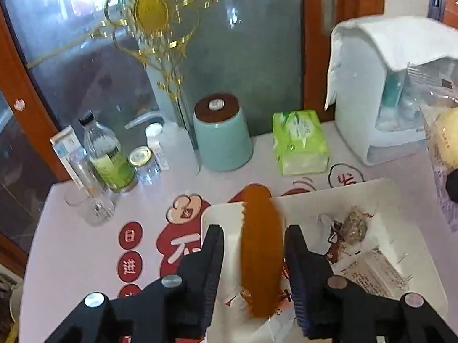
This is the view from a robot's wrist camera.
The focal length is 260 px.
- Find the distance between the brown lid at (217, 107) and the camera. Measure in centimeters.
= 47.6
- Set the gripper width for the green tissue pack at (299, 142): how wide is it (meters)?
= 0.105
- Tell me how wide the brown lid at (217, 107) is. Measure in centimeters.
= 8.5
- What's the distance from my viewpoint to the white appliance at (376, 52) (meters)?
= 0.338
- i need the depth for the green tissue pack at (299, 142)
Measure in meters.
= 0.484
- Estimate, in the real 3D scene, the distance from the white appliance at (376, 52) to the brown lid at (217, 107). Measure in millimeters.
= 299
